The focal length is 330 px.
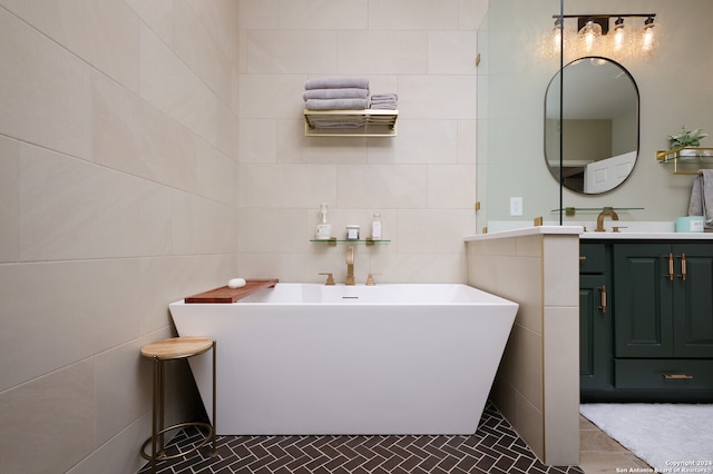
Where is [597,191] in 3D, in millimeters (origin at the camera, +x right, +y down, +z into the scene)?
(1714, -321, 2336)

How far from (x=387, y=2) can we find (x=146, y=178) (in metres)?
2.08

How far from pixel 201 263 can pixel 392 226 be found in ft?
4.18

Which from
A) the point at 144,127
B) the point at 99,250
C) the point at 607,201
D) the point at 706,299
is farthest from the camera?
the point at 607,201

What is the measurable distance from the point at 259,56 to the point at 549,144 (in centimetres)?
200

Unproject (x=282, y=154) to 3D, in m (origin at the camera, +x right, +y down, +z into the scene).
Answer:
(-0.53, -0.60, 2.37)

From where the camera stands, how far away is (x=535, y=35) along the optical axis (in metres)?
1.62

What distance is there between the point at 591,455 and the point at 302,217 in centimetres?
199

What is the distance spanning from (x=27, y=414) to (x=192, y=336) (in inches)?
23.2

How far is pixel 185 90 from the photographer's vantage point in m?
1.63

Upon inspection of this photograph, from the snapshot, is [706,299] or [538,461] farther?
[706,299]

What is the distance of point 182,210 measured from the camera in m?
1.59

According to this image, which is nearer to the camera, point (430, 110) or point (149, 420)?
point (149, 420)

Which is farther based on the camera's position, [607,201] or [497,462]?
[607,201]

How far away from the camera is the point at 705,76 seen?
2.33 meters

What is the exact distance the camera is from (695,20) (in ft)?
7.71

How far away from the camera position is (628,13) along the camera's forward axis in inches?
93.5

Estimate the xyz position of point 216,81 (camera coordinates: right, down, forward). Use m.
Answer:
(-0.85, -0.94, 1.99)

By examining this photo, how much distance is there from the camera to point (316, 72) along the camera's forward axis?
236cm

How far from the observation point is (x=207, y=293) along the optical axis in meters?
1.61

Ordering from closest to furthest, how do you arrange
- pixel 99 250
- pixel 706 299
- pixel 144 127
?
pixel 99 250 → pixel 144 127 → pixel 706 299

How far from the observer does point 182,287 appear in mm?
1572

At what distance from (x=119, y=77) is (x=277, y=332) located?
3.71ft
